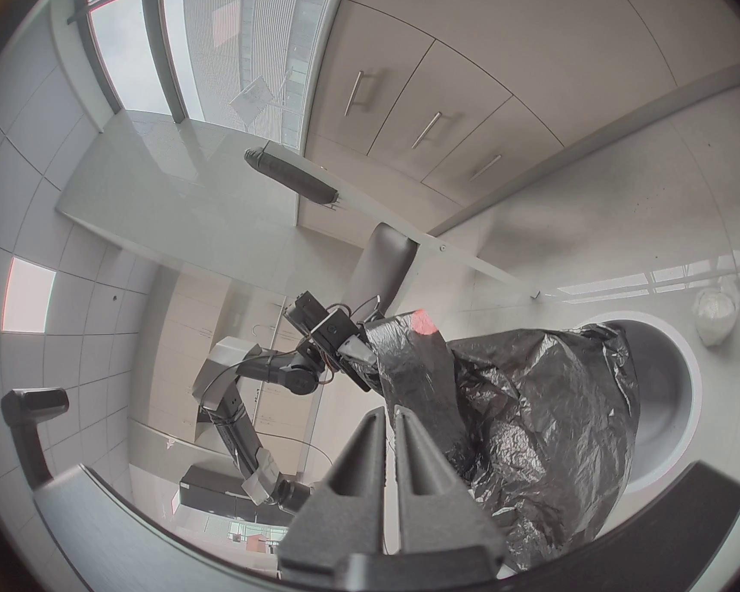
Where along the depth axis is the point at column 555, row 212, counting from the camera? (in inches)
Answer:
Approximately 20.9 inches.
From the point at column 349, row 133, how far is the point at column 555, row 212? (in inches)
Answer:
It comes to 27.7 inches.
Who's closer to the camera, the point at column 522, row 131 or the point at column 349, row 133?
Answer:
The point at column 522, row 131 is in front.
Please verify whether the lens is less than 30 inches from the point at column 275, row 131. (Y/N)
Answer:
N
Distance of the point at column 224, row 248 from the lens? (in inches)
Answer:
Maybe 48.3 inches.
